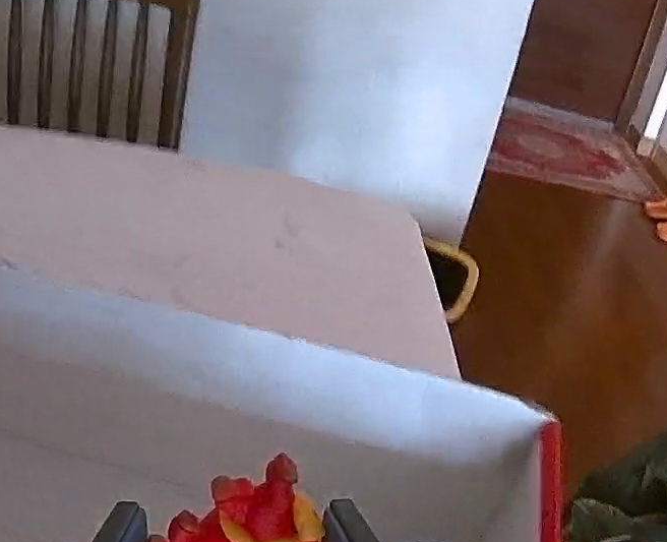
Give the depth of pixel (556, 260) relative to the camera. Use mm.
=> ~2111 mm
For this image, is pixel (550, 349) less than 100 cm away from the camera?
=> nope
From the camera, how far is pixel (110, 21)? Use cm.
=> ~112.2 cm
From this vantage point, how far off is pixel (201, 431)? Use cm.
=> ~33.7 cm
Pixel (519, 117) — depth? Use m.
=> ~2.850 m
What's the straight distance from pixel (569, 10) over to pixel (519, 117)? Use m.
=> ~0.477 m
